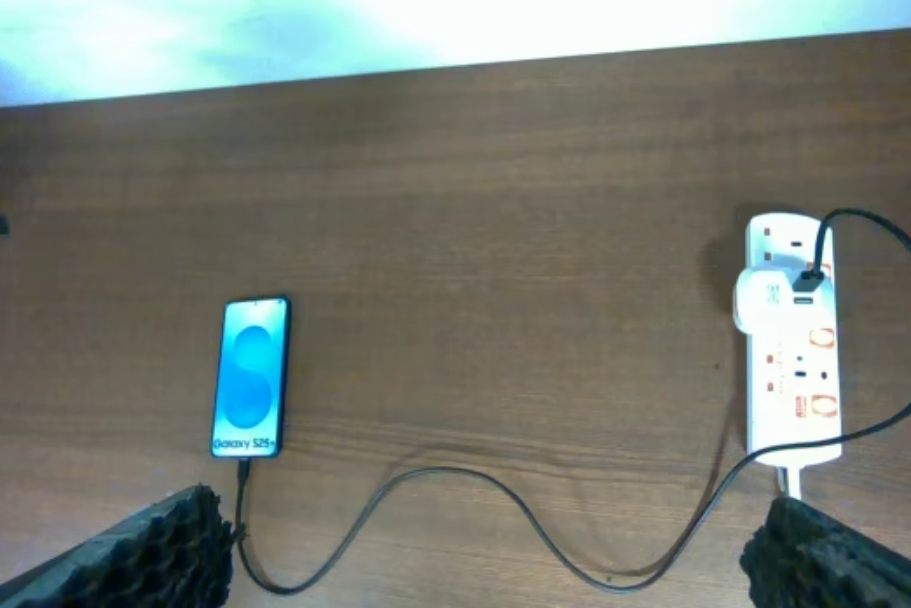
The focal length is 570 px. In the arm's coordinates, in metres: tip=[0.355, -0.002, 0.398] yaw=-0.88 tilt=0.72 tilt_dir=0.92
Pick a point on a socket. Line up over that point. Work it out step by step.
Socket: pixel (794, 341)
Going straight down, the gripper lands at: (590, 478)
Error right in the image ≈ 0.167 m
Error up in the image ≈ 0.107 m
Image right, in the arm's axes = (cos(yaw), sin(yaw)) = (cos(-0.88), sin(-0.88)) = (0.637, -0.771)
Image up, in the arm's axes = (-sin(yaw), cos(yaw)) = (0.771, 0.637)
Move = error right × image right + error up × image up = 0.167 × (0.637, -0.771) + 0.107 × (0.771, 0.637) = (0.189, -0.061) m
Goal = tip + move = (0.355, -0.002) + (0.189, -0.061) = (0.544, -0.063) m
Length of the move = √(0.189² + (-0.061)²) = 0.199 m
Lined up to begin with (within 0.02 m)? 0.199 ≥ 0.02, so no
